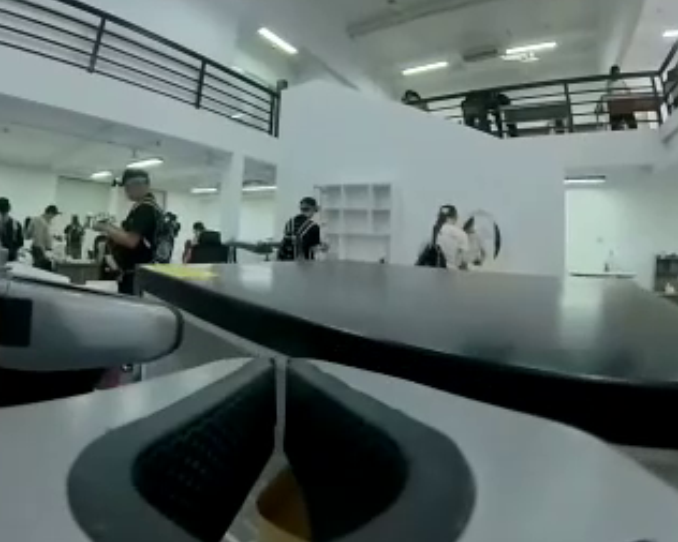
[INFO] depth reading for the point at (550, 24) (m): 4.33
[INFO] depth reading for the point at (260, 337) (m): 0.17
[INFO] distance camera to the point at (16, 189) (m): 3.35
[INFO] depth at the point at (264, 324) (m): 0.17
